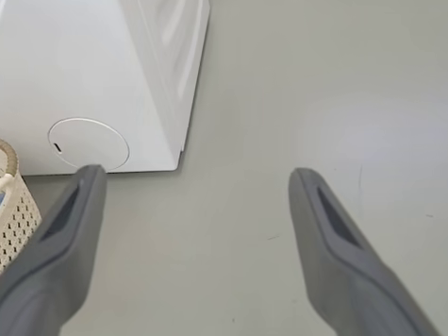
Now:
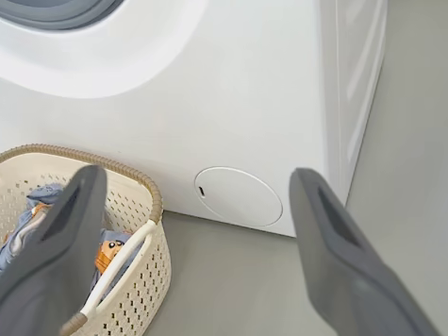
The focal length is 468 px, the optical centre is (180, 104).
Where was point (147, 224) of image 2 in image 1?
[3, 177]
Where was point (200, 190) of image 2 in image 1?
[56, 146]
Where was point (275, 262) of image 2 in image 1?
[138, 199]
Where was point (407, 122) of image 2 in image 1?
[232, 63]
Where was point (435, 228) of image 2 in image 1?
[255, 140]
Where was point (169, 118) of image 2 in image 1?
[9, 83]
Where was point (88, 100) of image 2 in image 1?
out of view
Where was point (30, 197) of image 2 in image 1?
out of view
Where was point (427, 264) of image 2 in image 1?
[250, 168]
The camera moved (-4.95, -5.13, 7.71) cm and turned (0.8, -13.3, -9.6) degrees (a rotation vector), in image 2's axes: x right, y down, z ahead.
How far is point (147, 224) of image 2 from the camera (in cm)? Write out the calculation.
In image 1: (3, 177)
Lens distortion: small
Without the rotation = (3, 177) rotated by (-0.8, 13.3, 9.6) degrees = (109, 159)
Parallax in y = 159 − 224 = -65 px
Pixels from centre = 159 − 104 = 55 px
Depth = (focal length × move down − pixels from centre × move ahead) / parallax = (468 × (-5.13) − 55 × 7.71) / (-65) = (-2400.84 − 424.05) / (-65) = -2824.89 / (-65) = 43.5 cm
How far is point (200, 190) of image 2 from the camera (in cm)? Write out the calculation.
In image 1: (56, 146)
Lens distortion: small
Without the rotation = (56, 146) rotated by (-0.8, 13.3, 9.6) degrees = (161, 139)
Parallax in y = 139 − 190 = -51 px
Pixels from centre = 139 − 104 = 35 px
Depth = (focal length × move down − pixels from centre × move ahead) / parallax = (468 × (-5.13) − 35 × 7.71) / (-51) = (-2400.84 − 269.85) / (-51) = -2670.69 / (-51) = 52.4 cm
